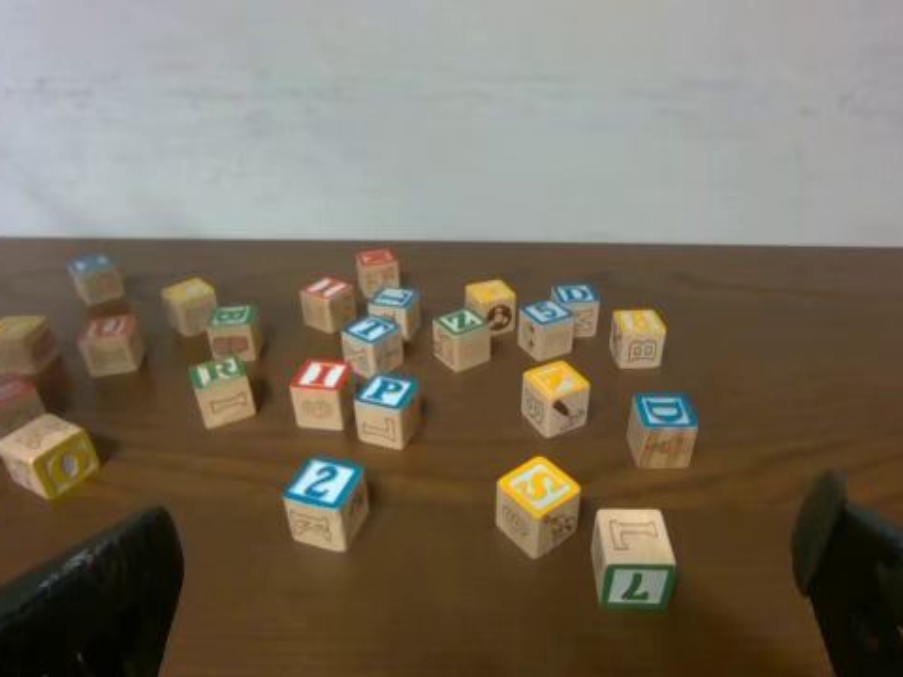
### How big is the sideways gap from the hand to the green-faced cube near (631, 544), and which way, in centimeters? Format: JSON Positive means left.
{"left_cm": -6.3}

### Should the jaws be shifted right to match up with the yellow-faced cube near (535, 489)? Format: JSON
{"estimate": true}

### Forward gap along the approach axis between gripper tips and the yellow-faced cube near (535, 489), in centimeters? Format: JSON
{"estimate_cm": 15.5}

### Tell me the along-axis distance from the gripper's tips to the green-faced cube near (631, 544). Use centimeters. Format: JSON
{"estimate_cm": 12.7}

